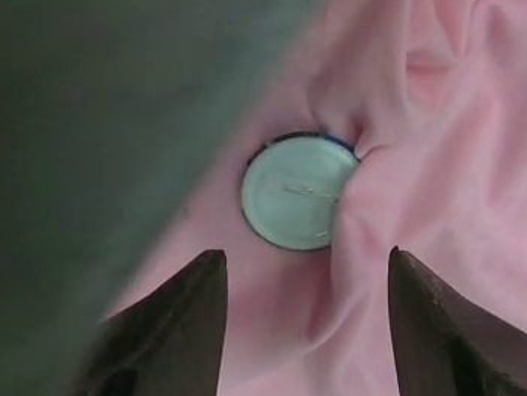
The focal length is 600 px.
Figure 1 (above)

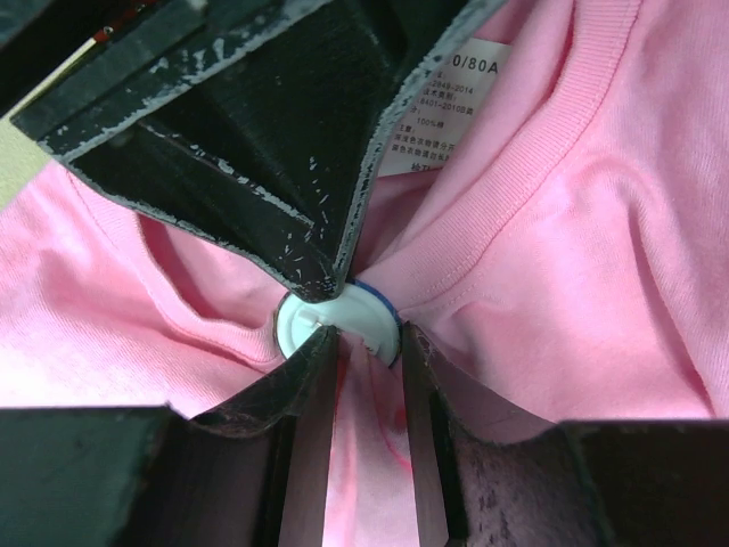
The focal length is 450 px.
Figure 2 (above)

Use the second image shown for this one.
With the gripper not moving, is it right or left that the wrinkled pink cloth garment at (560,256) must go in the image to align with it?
Left
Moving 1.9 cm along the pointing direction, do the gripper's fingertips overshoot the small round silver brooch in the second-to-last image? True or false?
False
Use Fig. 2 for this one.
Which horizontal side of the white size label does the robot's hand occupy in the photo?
Left
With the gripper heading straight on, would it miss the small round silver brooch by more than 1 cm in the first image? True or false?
True
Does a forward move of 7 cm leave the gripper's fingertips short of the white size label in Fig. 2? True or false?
False
